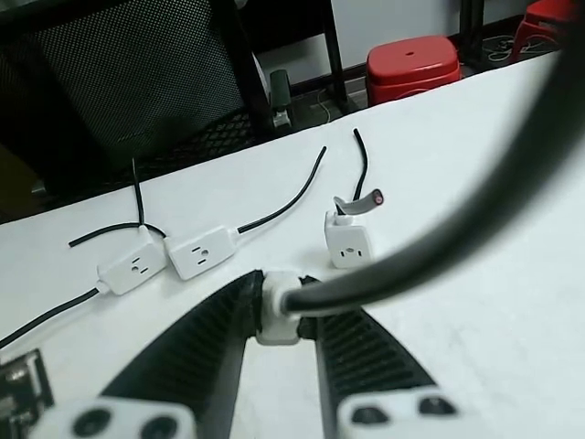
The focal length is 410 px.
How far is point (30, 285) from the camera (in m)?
0.387
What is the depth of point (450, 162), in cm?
35.1
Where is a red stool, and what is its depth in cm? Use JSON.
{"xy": [407, 68], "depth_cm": 104.1}
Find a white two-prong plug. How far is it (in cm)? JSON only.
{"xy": [345, 235], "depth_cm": 26.9}
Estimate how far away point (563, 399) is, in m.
0.200
